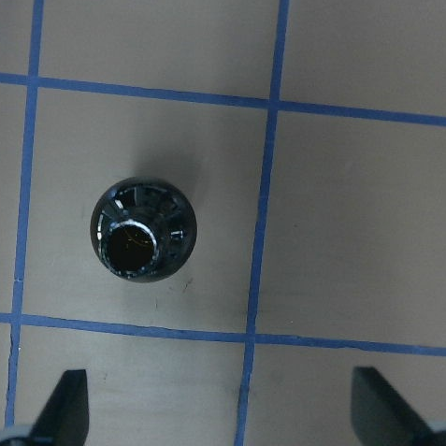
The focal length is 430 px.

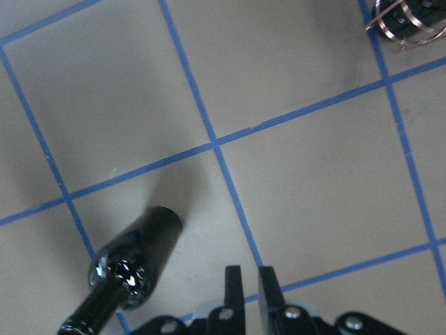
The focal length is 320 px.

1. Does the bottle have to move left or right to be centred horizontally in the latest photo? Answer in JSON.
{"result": "right"}
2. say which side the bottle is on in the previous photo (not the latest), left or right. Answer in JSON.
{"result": "left"}
